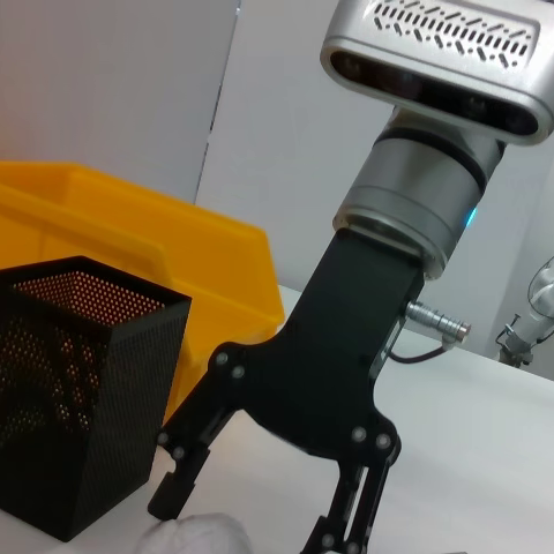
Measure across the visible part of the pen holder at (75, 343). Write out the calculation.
Physical size ≈ 13.3 cm
Edge pixels: (30, 523), (93, 261)
Size in the image = √((93 - 30)² + (523 - 261)²) = 269 px
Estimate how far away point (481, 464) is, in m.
0.526
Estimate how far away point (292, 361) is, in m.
0.278
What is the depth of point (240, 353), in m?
0.282
